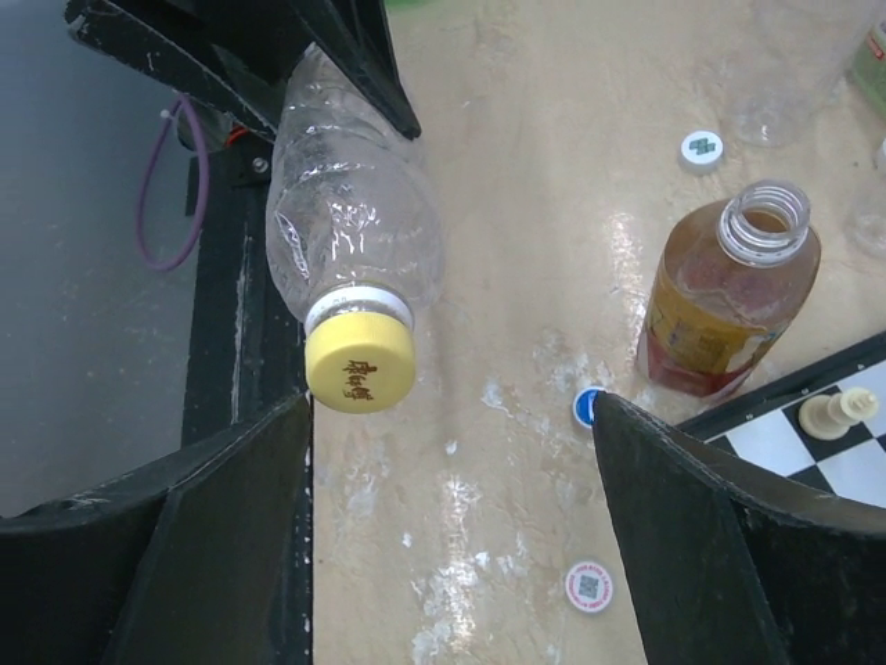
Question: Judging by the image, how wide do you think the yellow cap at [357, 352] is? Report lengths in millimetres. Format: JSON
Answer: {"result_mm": 28}

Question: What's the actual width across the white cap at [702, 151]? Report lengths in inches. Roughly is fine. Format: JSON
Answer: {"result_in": 1}

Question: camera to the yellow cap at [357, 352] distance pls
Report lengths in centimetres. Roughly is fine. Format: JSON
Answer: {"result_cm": 14}

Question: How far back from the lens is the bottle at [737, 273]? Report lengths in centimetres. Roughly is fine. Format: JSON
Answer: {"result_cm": 22}

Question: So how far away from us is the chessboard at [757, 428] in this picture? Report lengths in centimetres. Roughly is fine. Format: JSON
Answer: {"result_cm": 32}

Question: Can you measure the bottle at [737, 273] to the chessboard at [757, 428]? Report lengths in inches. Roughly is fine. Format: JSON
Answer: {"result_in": 6}

